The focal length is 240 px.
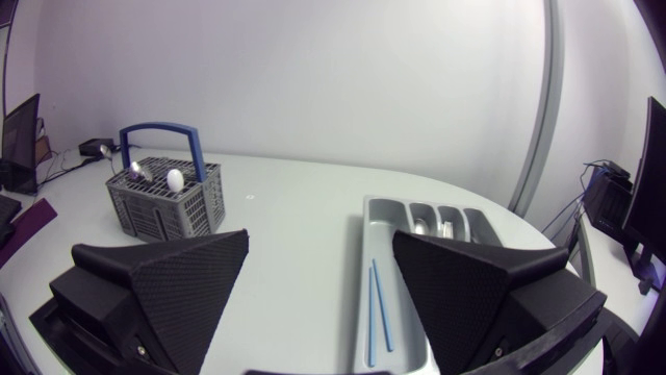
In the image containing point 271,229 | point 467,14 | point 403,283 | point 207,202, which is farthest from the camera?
point 467,14

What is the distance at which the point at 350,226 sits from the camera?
479mm

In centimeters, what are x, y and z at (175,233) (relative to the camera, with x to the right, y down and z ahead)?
(-24.4, 9.6, 32.7)

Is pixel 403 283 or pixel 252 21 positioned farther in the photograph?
pixel 252 21

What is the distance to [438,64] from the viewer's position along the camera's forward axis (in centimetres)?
63.1

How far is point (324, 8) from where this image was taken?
0.595 metres

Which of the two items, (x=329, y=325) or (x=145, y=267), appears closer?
(x=145, y=267)

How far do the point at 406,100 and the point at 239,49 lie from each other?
570mm

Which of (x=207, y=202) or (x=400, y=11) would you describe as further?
(x=400, y=11)

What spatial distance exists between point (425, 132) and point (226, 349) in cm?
77.7

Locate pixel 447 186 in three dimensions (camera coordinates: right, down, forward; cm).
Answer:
(39.6, 3.6, 68.1)

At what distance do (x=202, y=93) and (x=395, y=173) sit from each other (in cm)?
73.8

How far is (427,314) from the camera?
0.226 ft

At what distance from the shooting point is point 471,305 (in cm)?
4.7

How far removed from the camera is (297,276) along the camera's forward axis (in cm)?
34.7

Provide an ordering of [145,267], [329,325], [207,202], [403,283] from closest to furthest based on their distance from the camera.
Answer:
[145,267], [329,325], [403,283], [207,202]

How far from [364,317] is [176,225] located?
0.306m

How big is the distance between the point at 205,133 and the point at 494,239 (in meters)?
0.944

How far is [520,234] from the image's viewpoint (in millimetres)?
442

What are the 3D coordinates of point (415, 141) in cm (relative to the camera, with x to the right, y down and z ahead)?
(30.8, -11.5, 74.6)

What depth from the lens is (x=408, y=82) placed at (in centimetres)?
67.0

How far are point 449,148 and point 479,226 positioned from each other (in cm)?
38.4

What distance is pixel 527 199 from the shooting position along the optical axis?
0.514 m
